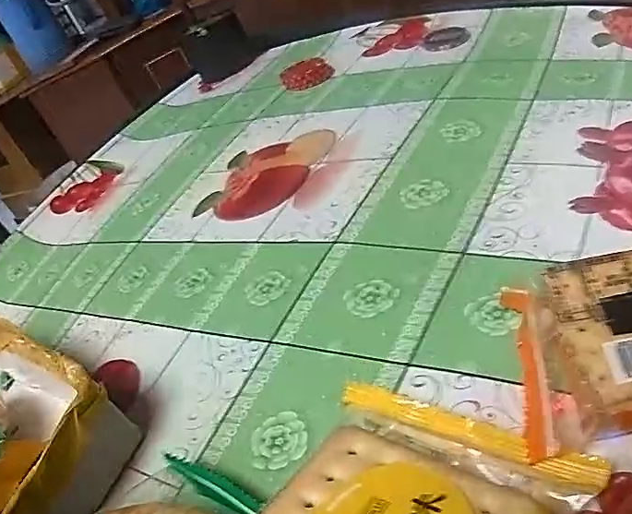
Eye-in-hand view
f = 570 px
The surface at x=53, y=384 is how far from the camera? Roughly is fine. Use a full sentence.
In this image, the depth of the surface at x=53, y=384 is roughly 24 cm.

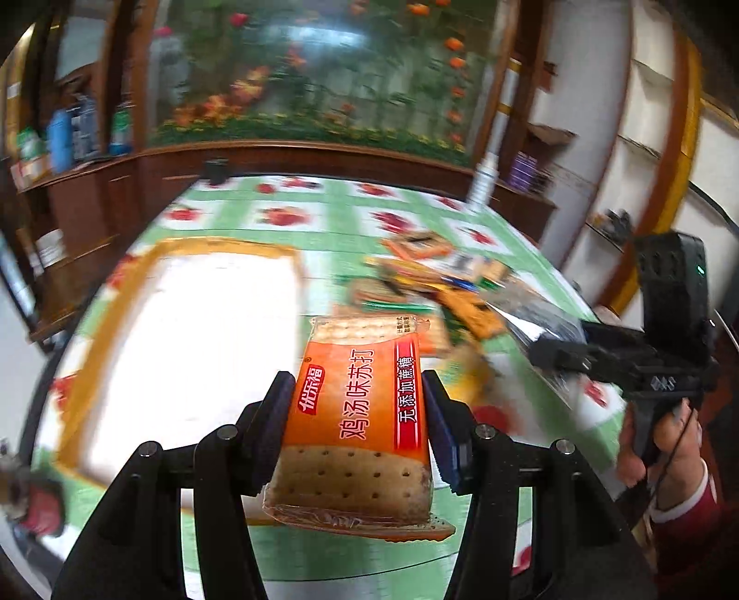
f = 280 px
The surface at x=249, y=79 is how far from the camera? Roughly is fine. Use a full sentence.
In this image, the depth of the surface at x=249, y=79 is roughly 87 cm.

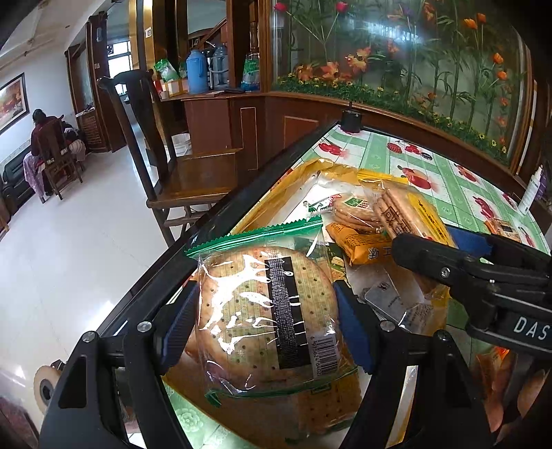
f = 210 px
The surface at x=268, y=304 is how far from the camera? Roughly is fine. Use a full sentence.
In this image, the depth of the surface at x=268, y=304 is roughly 10 cm.

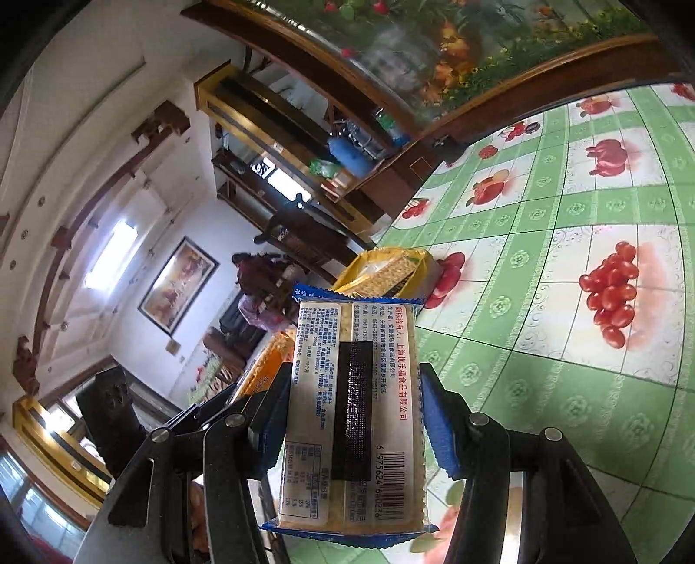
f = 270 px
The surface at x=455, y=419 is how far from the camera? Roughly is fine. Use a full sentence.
In this image, the depth of the surface at x=455, y=419 is roughly 7 cm.

